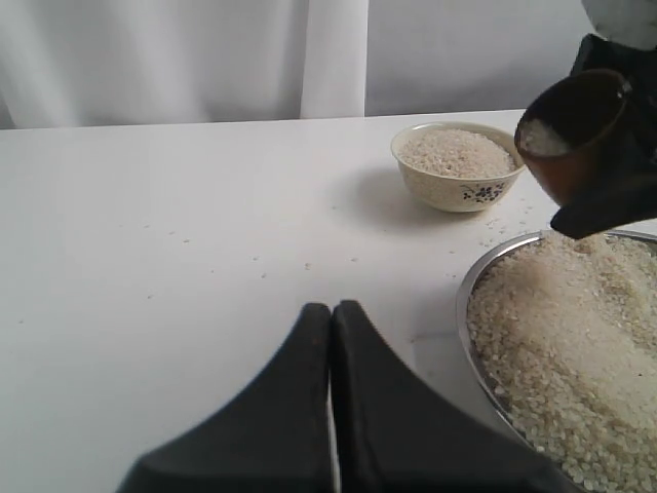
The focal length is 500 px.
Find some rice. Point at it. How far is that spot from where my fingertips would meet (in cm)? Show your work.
Where the fingertips would meet: pixel (333, 358), depth ≈ 12.0 cm
Rice: pixel (455, 153), depth ≈ 48.4 cm
Forward = object depth − fingertip depth = 48.4 − 12.0 = 36.4 cm
Right of the fingertips ≈ 12.1 cm
Down from the fingertips ≈ -9.9 cm
Total distance = √(forward² + right² + down²) = √(36.4² + 12.1² + (-9.9)²) = 39.6 cm
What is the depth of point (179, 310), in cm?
37.8
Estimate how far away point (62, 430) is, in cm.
29.8
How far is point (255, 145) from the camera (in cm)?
61.4
